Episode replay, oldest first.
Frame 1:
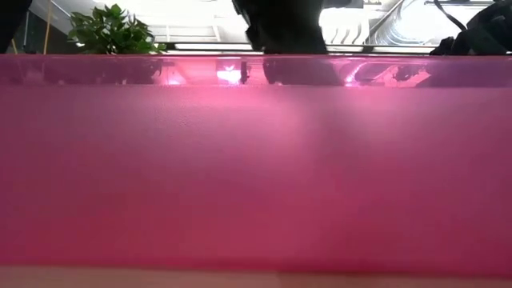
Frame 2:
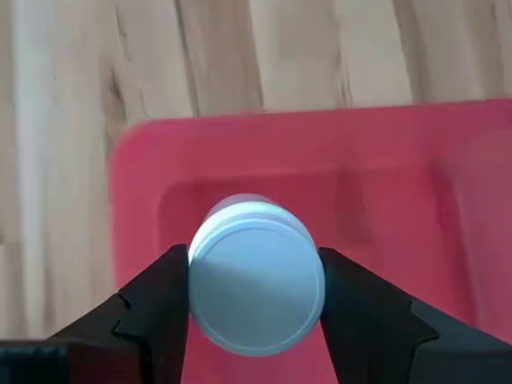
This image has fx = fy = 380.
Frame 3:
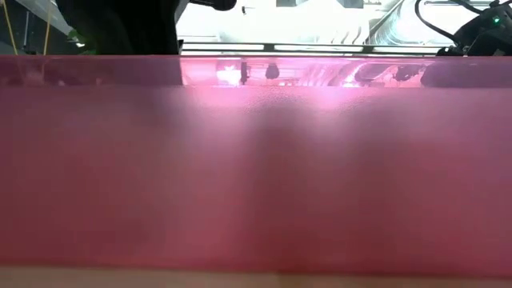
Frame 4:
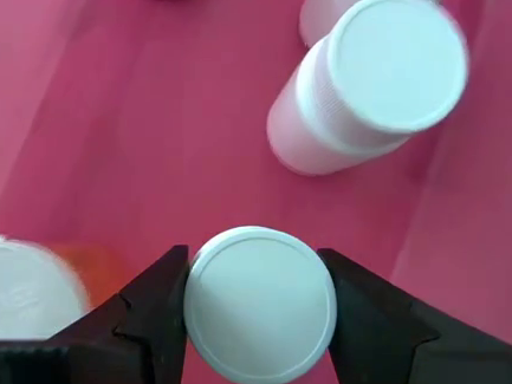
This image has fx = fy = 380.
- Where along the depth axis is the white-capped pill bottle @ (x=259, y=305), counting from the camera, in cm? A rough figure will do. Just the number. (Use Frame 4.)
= 9
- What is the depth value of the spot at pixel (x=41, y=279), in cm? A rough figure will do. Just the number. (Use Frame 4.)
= 9
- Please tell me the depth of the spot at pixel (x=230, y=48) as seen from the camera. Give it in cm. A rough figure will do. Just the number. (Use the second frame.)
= 22
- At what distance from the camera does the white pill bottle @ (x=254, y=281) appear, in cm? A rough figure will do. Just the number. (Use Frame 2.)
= 9
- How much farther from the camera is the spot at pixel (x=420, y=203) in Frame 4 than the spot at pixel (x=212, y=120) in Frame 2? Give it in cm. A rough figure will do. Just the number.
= 3
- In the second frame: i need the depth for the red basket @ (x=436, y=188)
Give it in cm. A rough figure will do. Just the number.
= 22
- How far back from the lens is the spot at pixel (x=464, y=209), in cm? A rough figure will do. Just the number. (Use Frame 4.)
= 17
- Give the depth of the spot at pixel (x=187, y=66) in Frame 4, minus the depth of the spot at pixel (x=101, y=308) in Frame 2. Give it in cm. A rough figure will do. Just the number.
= 10
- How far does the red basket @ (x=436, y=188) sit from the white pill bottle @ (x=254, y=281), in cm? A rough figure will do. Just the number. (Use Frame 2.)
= 16
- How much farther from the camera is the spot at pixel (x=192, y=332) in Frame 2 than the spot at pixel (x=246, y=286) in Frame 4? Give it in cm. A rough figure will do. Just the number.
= 10
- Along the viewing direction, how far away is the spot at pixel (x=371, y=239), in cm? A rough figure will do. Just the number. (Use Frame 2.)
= 21
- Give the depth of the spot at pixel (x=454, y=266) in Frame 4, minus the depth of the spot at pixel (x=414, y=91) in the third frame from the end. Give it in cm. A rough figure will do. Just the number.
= -6
